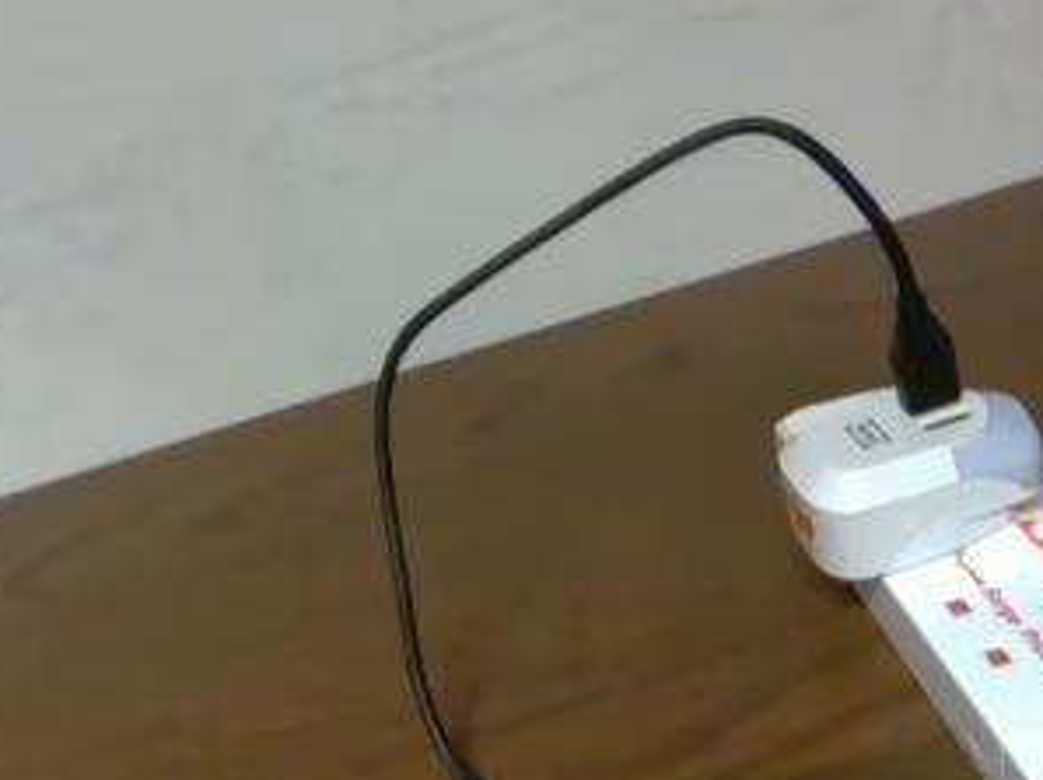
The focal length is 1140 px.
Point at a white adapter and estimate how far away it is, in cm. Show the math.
Position in the image: (897, 480)
Endpoints: (788, 506), (1038, 438)
Apparent size = √((1038 - 788)² + (506 - 438)²) = 259 px
Physical size ≈ 7.1 cm
Depth = focal length · physical size / apparent size = 1140 · 7.1 / 259 = 31.3 cm
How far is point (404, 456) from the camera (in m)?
0.530
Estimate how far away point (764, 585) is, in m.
0.373
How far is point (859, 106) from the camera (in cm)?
55.8
